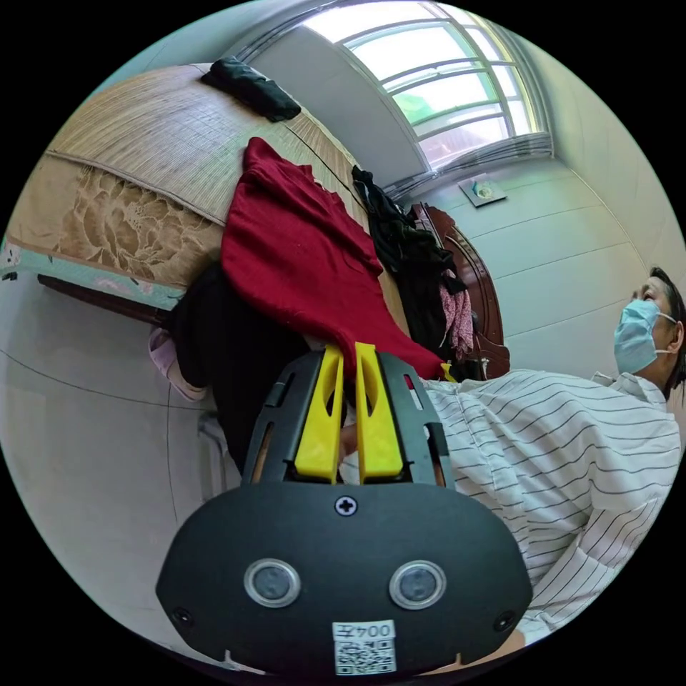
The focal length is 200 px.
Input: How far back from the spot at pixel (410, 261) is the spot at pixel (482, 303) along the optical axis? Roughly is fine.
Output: approx. 66cm
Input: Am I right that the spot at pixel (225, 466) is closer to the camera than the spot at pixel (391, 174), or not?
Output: yes
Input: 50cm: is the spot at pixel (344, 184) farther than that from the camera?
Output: yes
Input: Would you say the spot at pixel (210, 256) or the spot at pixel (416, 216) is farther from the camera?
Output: the spot at pixel (416, 216)
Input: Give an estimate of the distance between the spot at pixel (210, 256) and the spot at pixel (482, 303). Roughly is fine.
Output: approx. 233cm
